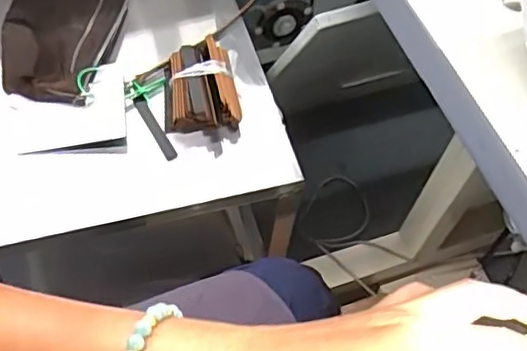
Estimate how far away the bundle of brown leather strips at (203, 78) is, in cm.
81.7
